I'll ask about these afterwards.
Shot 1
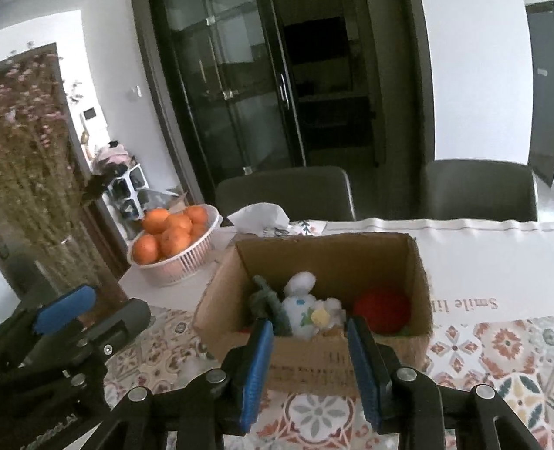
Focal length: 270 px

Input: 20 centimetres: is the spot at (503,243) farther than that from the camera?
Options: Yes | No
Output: Yes
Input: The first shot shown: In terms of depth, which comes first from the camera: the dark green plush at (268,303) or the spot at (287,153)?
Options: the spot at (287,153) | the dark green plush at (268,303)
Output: the dark green plush at (268,303)
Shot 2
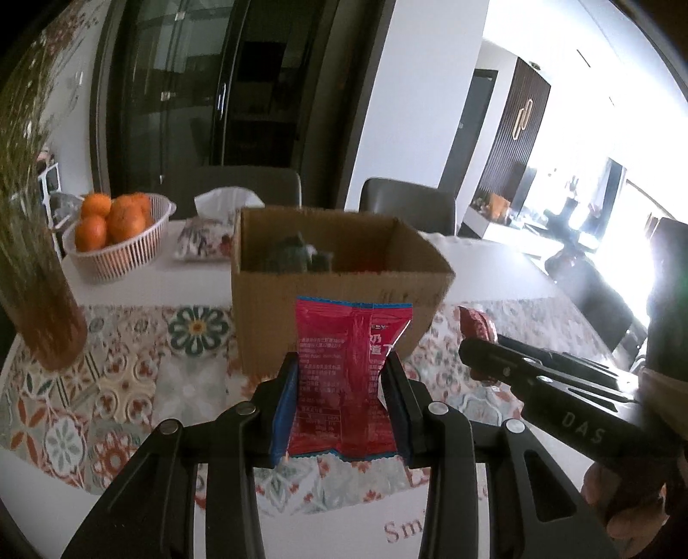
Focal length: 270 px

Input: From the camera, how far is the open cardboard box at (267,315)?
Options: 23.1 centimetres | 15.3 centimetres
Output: 23.1 centimetres
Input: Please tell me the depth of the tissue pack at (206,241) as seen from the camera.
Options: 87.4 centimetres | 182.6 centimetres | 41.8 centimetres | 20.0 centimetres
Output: 41.8 centimetres
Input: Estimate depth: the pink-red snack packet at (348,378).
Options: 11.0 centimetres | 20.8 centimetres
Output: 11.0 centimetres
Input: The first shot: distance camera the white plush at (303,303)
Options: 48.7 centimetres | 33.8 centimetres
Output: 33.8 centimetres
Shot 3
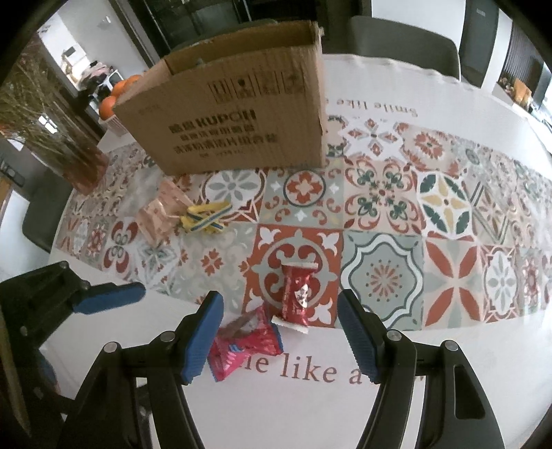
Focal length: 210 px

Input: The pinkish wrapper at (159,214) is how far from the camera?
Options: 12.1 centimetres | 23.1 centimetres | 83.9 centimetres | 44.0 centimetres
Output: 23.1 centimetres
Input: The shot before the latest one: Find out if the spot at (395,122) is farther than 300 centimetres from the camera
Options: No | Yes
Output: No
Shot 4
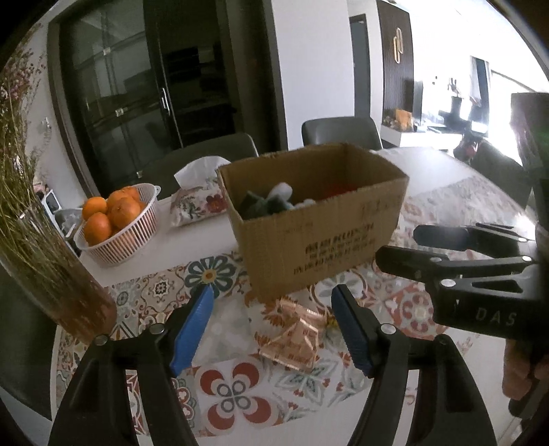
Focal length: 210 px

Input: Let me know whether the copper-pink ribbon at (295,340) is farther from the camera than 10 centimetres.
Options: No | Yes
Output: Yes
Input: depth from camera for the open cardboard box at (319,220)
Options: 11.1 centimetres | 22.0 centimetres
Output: 22.0 centimetres
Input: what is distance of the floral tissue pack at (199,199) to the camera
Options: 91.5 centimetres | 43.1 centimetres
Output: 43.1 centimetres
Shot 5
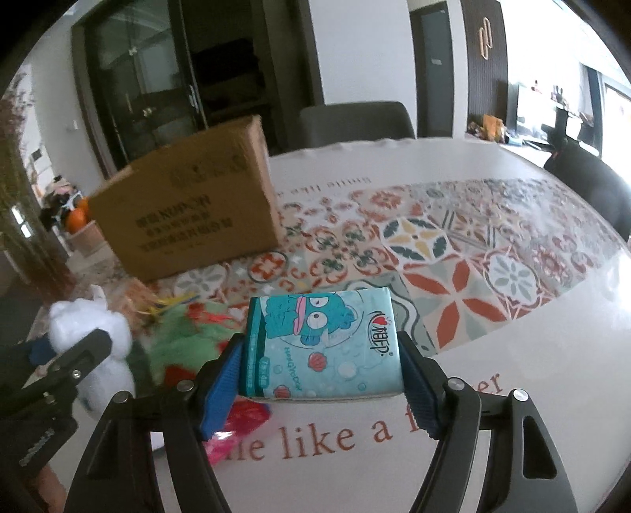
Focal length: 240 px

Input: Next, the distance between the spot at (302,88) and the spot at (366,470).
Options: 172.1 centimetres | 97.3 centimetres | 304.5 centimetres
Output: 172.1 centimetres
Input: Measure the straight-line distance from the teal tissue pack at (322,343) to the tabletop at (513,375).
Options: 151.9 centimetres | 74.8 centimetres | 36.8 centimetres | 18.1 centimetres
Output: 18.1 centimetres
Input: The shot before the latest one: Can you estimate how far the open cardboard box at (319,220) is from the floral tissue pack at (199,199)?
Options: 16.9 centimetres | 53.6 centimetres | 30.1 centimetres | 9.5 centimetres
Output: 30.1 centimetres
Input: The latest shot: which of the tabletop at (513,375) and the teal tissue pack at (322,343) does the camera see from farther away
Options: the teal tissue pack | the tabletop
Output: the tabletop
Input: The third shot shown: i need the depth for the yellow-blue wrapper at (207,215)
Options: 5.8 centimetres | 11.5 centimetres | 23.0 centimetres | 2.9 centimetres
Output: 23.0 centimetres
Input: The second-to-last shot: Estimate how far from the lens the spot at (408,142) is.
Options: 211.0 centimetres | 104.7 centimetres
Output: 211.0 centimetres
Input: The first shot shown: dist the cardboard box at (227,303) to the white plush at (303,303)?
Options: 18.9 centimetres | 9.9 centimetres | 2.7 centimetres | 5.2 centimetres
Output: 9.9 centimetres
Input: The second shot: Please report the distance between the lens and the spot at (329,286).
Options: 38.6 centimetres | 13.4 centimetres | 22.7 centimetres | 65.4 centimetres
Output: 22.7 centimetres
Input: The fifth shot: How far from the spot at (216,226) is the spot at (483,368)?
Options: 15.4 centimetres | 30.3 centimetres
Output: 30.3 centimetres
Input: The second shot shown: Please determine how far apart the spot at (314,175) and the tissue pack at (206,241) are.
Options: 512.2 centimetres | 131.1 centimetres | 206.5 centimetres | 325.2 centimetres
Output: 131.1 centimetres
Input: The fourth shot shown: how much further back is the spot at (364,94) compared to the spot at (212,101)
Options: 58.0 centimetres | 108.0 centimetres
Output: 108.0 centimetres
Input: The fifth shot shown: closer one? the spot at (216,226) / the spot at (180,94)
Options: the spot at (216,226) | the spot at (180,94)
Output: the spot at (216,226)
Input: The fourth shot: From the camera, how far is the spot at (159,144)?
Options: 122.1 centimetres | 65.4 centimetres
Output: 122.1 centimetres
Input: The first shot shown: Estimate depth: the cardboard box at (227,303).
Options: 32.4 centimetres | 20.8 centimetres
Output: 32.4 centimetres
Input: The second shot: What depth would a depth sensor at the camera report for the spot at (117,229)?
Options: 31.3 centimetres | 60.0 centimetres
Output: 31.3 centimetres
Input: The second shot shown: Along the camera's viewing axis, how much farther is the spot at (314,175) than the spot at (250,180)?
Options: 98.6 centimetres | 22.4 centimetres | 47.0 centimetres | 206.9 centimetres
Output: 98.6 centimetres
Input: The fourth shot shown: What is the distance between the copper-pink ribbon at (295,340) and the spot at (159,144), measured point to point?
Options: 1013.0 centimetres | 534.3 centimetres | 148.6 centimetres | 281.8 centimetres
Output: 148.6 centimetres
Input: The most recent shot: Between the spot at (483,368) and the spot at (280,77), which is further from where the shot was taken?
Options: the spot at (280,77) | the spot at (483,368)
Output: the spot at (280,77)
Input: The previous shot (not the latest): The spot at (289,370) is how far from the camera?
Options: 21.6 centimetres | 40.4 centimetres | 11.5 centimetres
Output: 21.6 centimetres
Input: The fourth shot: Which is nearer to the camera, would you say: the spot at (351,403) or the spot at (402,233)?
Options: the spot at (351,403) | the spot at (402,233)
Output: the spot at (351,403)
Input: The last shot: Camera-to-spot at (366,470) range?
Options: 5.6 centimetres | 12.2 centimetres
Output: 12.2 centimetres
